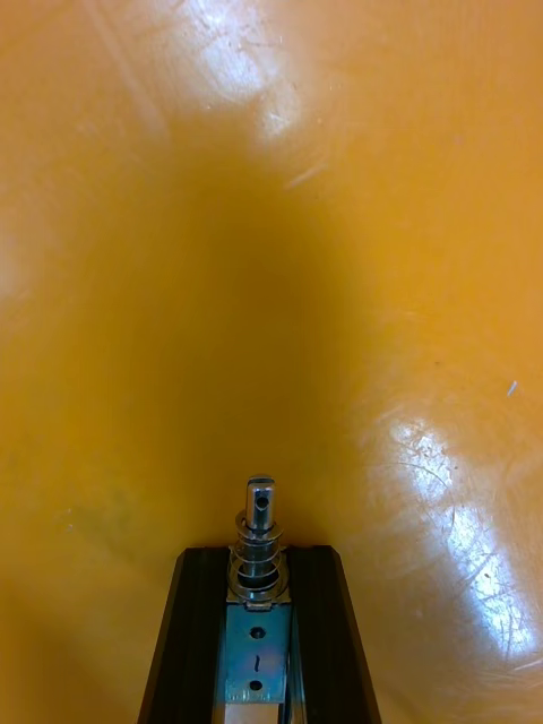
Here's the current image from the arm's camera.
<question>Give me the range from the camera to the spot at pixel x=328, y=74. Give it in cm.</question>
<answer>Roughly 6.9 cm</answer>
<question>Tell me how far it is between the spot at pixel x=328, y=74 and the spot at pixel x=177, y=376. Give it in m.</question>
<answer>Roughly 0.057 m</answer>
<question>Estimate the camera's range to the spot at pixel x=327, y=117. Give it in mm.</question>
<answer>Roughly 71 mm</answer>
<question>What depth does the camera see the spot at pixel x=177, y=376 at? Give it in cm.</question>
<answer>Roughly 8.5 cm</answer>
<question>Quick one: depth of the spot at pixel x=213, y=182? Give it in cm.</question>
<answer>Roughly 7.3 cm</answer>
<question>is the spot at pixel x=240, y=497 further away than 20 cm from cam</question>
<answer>Nope</answer>
